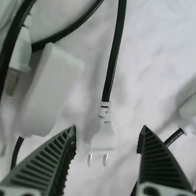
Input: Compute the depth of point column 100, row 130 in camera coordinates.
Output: 13.5 centimetres
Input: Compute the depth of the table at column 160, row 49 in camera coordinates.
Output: 14.8 centimetres
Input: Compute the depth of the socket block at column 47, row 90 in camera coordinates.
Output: 10.4 centimetres
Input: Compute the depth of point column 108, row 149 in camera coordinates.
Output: 13.9 centimetres
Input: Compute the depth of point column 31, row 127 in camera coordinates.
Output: 11.0 centimetres
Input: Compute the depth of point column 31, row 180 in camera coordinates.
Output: 7.9 centimetres
